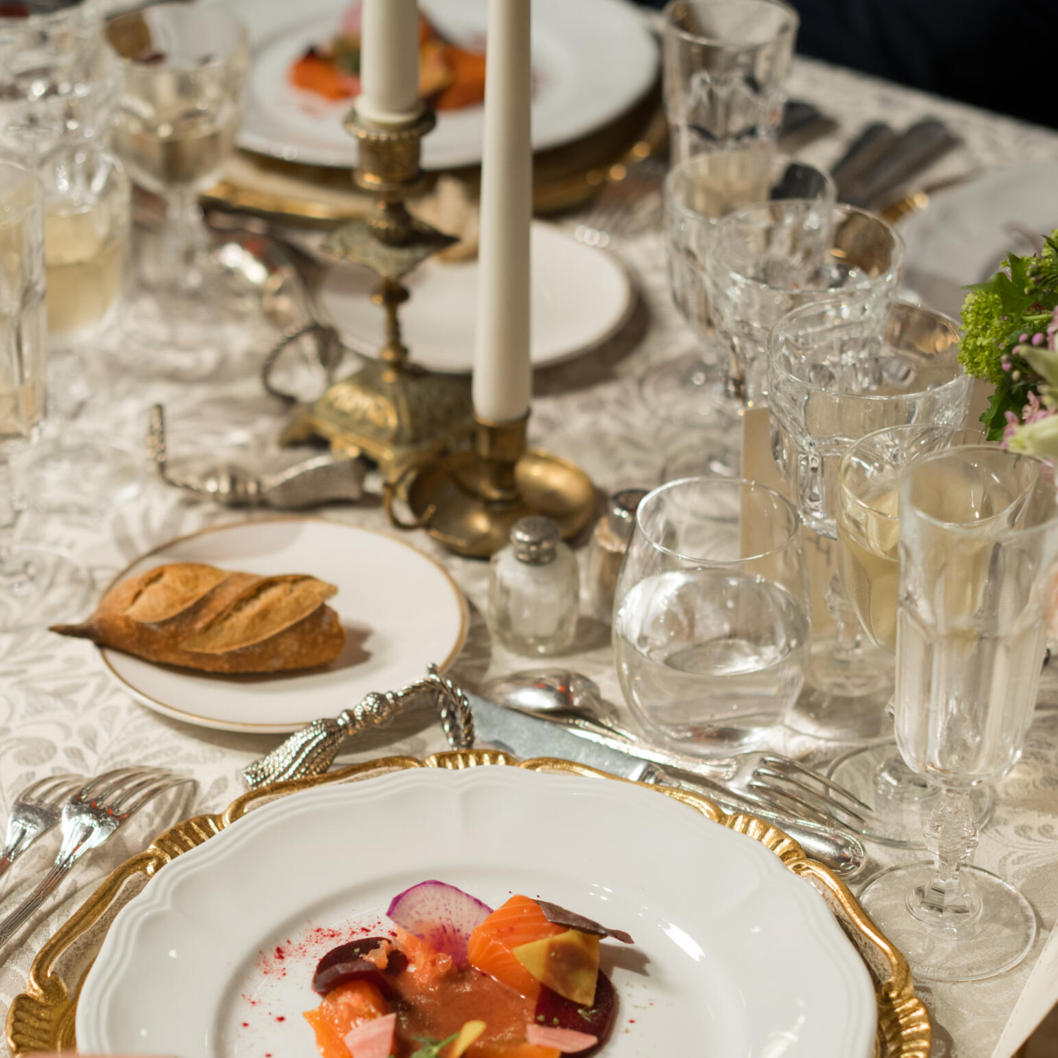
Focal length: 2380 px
What is the depth separation between the point at [749, 895] and the point at [708, 114], the farther of the two in cm? Leave out the unit.
44.1

The brass candlestick at pixel [391, 380] is how far from the camera in cm? Leave out the unit.
118.8

Estimate how far from the lens the point at [93, 38] is. Give it in cm. Leave out the unit.
131.9

